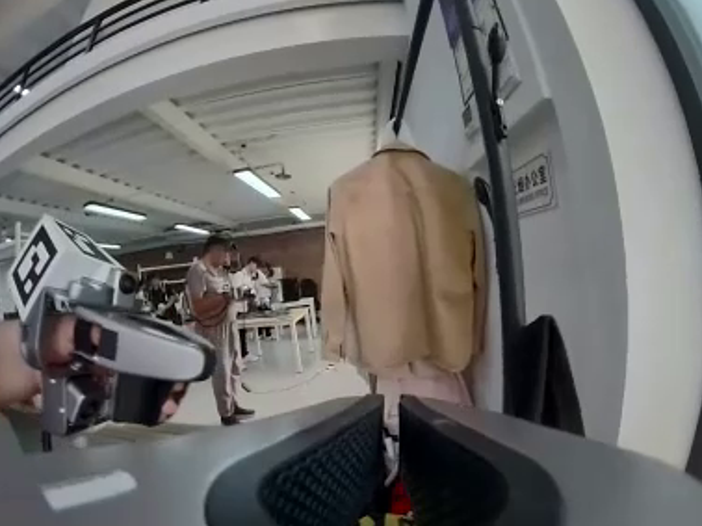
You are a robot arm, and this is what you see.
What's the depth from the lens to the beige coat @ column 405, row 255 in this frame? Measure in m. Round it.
0.89 meters
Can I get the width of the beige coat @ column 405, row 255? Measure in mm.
505 millimeters
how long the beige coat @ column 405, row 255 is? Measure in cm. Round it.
74 centimeters
